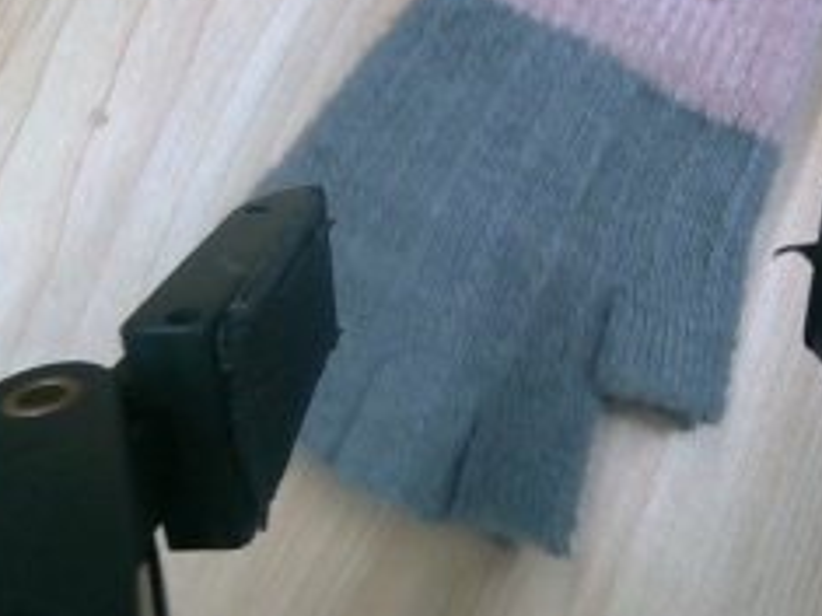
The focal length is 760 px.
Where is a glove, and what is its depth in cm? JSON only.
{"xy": [540, 145], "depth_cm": 17.8}
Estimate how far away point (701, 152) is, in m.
0.18
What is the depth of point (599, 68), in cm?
18.3
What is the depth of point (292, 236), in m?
0.09
